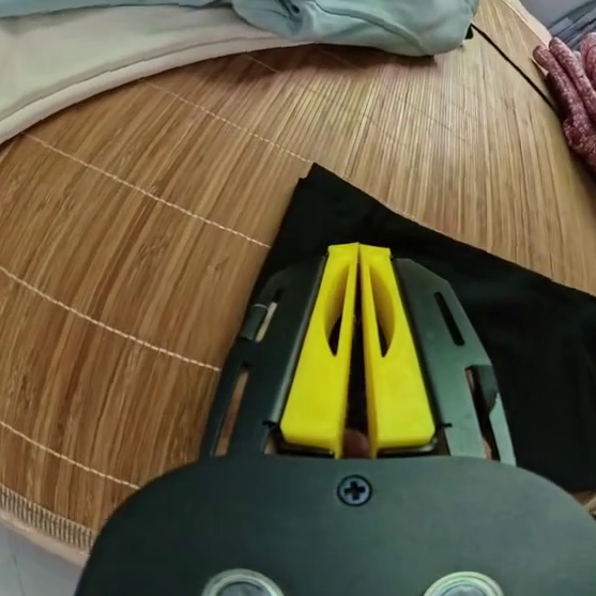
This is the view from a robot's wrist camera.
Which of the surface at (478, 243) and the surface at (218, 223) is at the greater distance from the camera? I'd go with the surface at (478, 243).
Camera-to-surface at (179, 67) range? The surface at (179, 67) sits about 7.4 in away.
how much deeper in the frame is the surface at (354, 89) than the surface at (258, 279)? It's 2.4 in deeper.
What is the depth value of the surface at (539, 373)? It's roughly 9.9 in from the lens.
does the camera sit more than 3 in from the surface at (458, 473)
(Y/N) N
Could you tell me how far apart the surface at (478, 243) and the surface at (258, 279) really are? Around 8.7 in, point to point.
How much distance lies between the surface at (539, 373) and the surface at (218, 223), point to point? About 13.3 in, straight-line.
